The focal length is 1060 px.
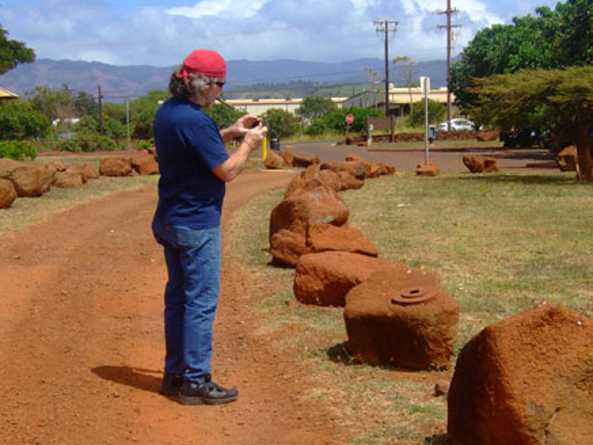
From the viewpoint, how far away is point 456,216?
1864 cm

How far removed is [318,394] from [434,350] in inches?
42.5

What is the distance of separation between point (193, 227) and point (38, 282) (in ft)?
17.4

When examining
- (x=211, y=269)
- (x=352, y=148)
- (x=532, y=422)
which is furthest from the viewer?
(x=352, y=148)

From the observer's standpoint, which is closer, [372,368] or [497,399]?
[497,399]

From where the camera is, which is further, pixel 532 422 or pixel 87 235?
pixel 87 235

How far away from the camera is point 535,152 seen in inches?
1995

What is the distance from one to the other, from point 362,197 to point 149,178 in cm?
706

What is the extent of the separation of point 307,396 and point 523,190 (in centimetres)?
1854

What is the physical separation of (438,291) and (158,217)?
2267 mm

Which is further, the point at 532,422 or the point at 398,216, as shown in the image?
the point at 398,216

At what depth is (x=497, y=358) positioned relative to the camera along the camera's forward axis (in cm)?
540

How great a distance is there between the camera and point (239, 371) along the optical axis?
7724mm

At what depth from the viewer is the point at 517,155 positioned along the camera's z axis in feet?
157

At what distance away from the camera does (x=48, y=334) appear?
866 cm

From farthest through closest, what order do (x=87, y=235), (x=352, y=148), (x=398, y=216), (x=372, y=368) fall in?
1. (x=352, y=148)
2. (x=398, y=216)
3. (x=87, y=235)
4. (x=372, y=368)

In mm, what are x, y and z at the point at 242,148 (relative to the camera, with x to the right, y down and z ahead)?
(-327, -444, 6415)

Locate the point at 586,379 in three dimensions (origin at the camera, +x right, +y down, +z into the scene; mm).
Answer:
(1480, 799, 5405)

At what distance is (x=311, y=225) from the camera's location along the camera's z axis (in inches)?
476

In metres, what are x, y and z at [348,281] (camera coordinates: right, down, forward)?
(0.47, 0.54, 9.73)

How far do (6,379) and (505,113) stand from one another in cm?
2095

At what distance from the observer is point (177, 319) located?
6.66 meters

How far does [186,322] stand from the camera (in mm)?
6484
